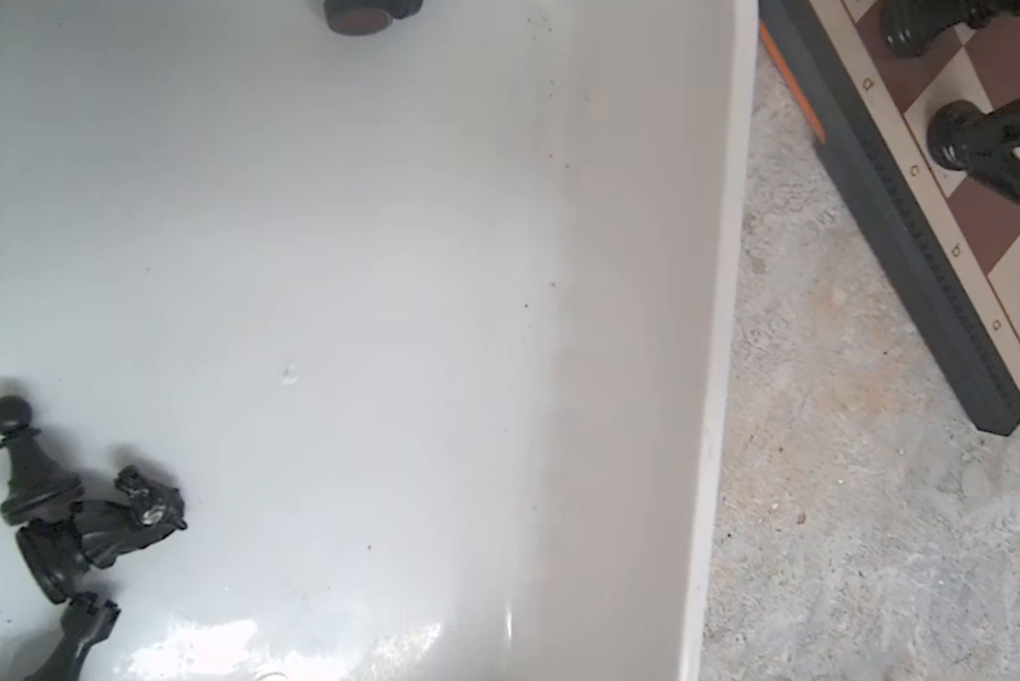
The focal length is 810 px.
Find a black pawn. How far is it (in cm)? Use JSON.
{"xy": [45, 480], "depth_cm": 17.1}
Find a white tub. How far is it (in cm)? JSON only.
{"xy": [352, 273], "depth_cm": 20.2}
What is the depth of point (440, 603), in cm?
22.2
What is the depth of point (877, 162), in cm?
24.8
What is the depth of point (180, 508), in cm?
18.8
